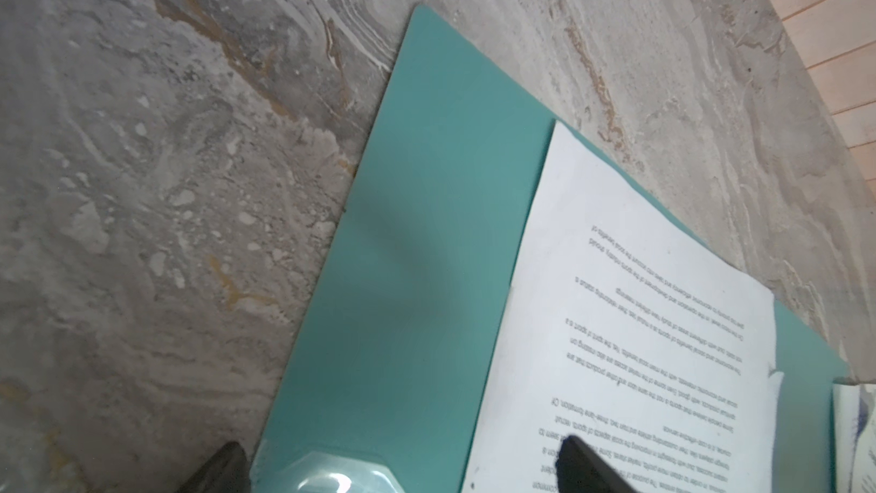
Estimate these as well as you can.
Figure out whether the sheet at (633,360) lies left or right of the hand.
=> Right
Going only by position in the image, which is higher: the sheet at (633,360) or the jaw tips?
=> The sheet at (633,360)
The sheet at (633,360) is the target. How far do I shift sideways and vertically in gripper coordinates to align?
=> Right 0.119 m, down 0.040 m
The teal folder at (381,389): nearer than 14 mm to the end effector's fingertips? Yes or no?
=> No
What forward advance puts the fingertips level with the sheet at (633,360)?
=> 0.078 m
